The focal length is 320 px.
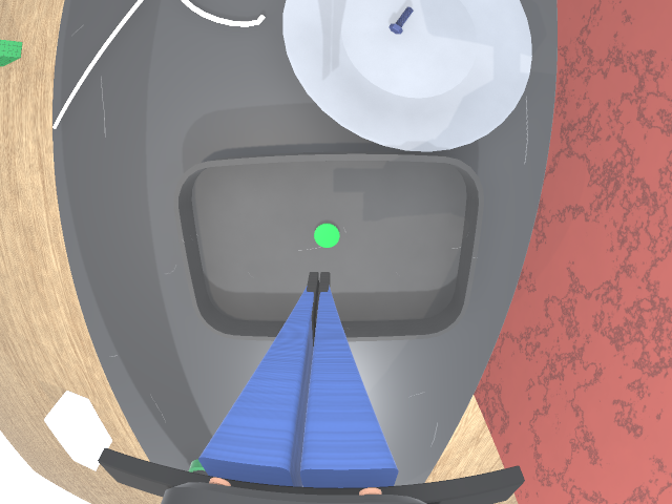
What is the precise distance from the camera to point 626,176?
382 millimetres

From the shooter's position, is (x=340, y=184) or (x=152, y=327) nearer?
(x=340, y=184)

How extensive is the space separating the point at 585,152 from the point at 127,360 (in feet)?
2.856

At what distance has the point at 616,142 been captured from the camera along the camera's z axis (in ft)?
1.302

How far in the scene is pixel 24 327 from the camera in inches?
50.20

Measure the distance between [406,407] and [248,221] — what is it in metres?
0.282

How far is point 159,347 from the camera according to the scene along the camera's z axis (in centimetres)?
31.8

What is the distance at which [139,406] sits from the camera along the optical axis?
0.364 metres

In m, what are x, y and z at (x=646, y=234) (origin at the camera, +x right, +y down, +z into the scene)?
(0.505, -0.028, 0.340)

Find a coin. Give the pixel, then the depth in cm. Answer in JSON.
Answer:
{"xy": [327, 235], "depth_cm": 26.2}

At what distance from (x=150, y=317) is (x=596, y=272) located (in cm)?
71.9

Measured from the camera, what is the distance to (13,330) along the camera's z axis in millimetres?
1298

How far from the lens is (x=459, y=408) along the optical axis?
0.351m

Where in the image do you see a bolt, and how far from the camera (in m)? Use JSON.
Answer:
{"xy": [401, 21], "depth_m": 0.192}

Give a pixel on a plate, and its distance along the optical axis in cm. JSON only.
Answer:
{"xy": [413, 70], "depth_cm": 21.3}

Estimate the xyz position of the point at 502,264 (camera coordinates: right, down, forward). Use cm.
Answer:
(16.0, 1.2, 27.6)

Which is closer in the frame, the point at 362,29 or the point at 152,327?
the point at 362,29

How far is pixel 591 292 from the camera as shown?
0.470 meters

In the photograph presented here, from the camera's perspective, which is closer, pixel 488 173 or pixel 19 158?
pixel 488 173

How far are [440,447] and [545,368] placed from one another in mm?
379
